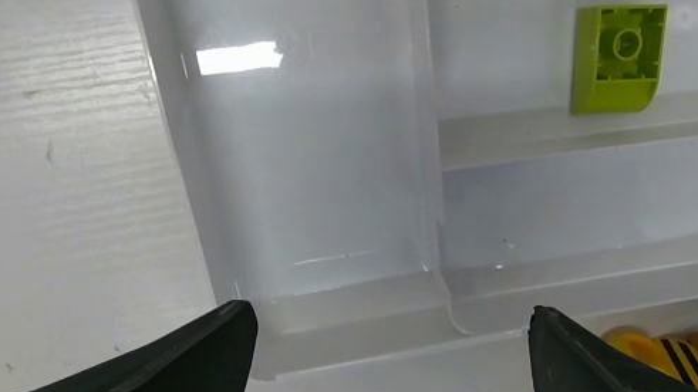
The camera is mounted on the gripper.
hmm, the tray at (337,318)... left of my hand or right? left
